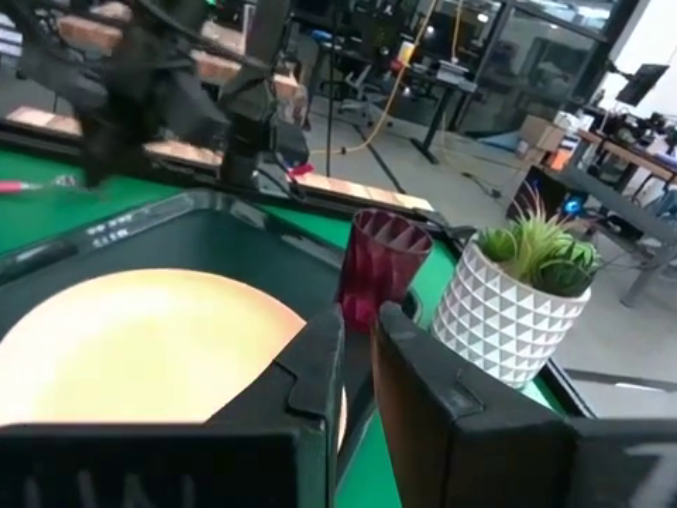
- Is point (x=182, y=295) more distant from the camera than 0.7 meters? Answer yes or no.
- No
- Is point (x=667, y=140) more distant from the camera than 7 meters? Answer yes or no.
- No
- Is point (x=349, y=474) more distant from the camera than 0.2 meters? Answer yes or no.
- Yes
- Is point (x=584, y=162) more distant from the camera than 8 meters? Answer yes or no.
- No
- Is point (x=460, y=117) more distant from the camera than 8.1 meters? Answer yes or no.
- No
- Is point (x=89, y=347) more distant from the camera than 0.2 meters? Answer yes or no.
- Yes
